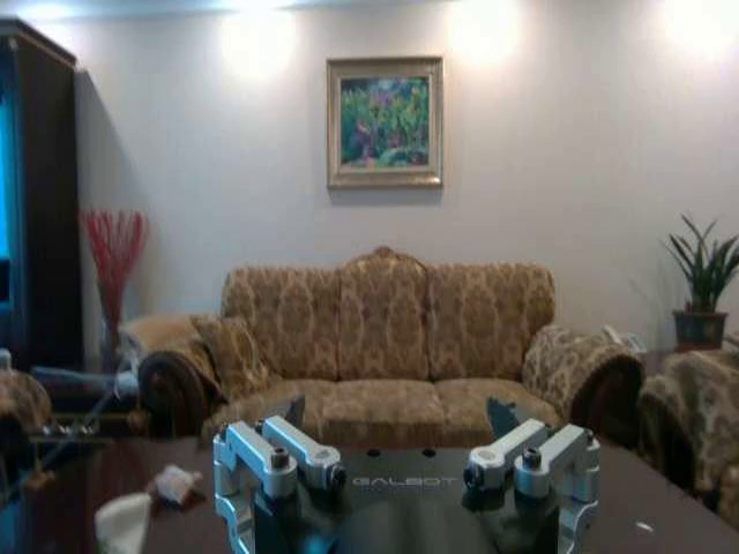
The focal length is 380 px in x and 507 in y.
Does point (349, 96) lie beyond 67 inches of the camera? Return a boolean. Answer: True
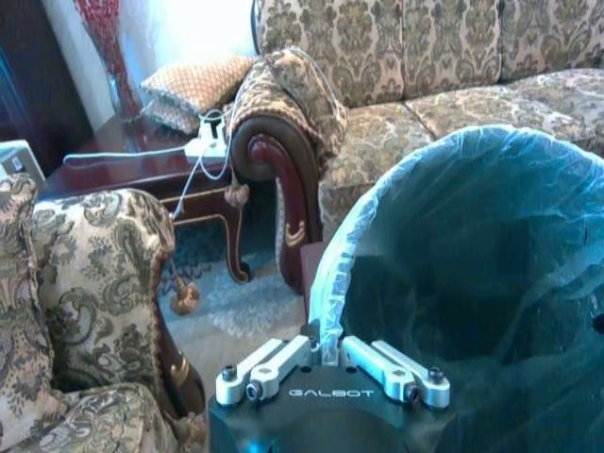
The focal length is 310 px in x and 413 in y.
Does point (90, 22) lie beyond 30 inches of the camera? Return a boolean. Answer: True
